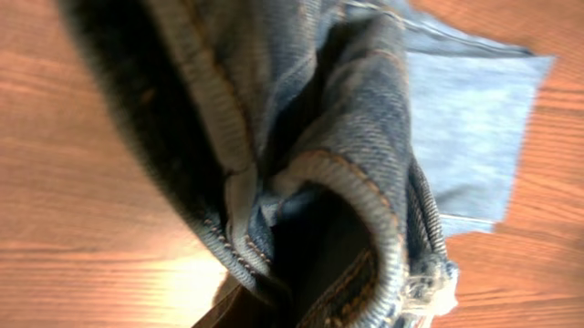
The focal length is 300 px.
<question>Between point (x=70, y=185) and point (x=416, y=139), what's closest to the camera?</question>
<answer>point (x=70, y=185)</answer>
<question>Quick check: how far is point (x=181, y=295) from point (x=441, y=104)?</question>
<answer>roughly 13.7 inches</answer>
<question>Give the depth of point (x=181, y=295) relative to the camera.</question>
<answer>roughly 12.4 inches</answer>
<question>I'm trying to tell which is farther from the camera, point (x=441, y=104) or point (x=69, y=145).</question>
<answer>point (x=441, y=104)</answer>
